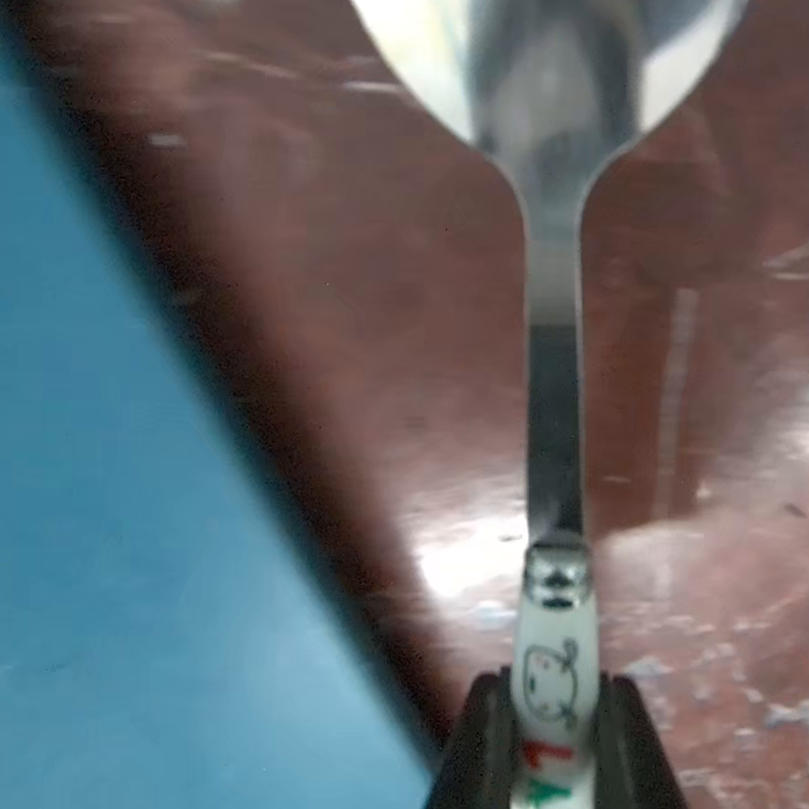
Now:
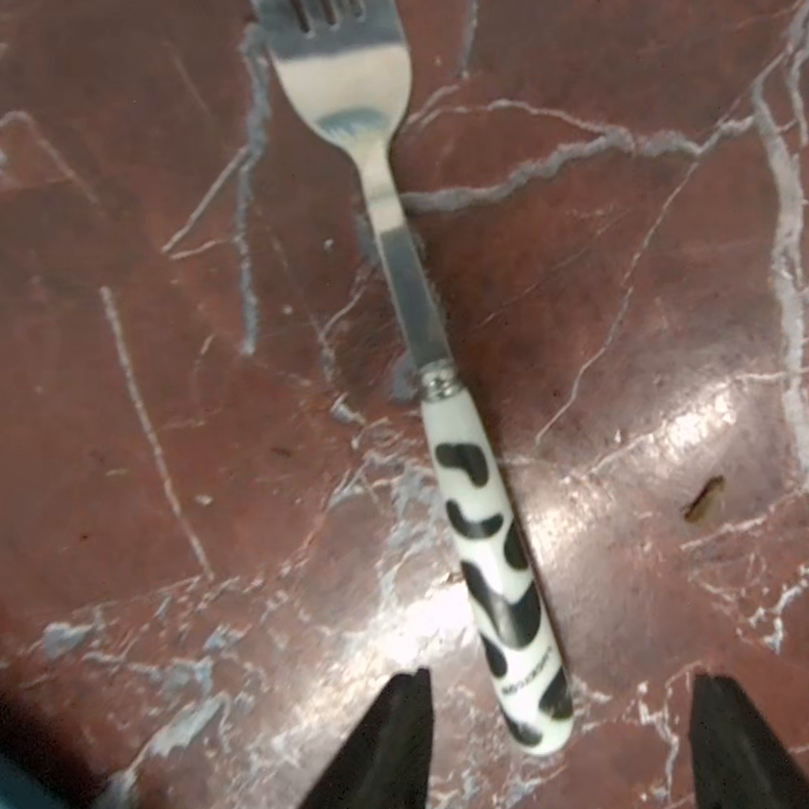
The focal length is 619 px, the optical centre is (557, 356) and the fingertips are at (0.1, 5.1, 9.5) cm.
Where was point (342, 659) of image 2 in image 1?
[755, 727]
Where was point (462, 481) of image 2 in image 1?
out of view
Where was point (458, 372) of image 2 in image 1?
out of view
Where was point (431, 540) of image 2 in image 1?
out of view
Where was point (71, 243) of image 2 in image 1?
[672, 232]
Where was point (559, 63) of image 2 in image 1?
out of view
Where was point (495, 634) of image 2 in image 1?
out of view
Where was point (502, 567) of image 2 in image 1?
out of view
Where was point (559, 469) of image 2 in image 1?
out of view
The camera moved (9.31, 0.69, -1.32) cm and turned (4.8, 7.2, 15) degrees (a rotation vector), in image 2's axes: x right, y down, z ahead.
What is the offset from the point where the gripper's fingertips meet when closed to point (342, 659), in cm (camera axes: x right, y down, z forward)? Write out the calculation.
In image 1: (755, 727)
Lens distortion: small
With the camera's turn undone = (755, 727) rotated by (-4.8, -7.2, -15) degrees = (776, 727)
Disparity in x = 776 - 342 = 434 px
Pixels from centre = 776 - 557 = 219 px
Depth = (focal length * move right - pixels from centre * move ahead) / disparity = (619 * 9.31 - 219 * (-1.32)) / 434 = (5762.89 - (-289.08)) / 434 = 6051.97 / 434 = 13.9 cm
Right of the camera ~ -4.8 cm
Down from the camera ~ 6.4 cm
From the fingertips = (right, down, depth) - fingertips = (-4.8, 6.4, 13.9) - (0.1, 5.1, 9.5) = (-4.9, 1.3, 4.4) cm
Between the fingers? no
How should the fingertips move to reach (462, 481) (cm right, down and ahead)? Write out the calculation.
In image 1: out of view, so can't triangulate
Depth by eye ~ 12.1 cm
Right of the camera = (x - centre x) * depth / focal length = (462 - 557) * 12.1 / 619 = -1.9 cm
Down from the camera = (y - centre y) * depth / focal length = (481 - 356) * 12.1 / 619 = 2.4 cm
From the fingertips = (right, down, depth) - fingertips = (-1.9, 2.4, 12.1) - (0.1, 5.1, 9.5) = (-2.0, -2.7, 2.6) cm
Between the fingers? no
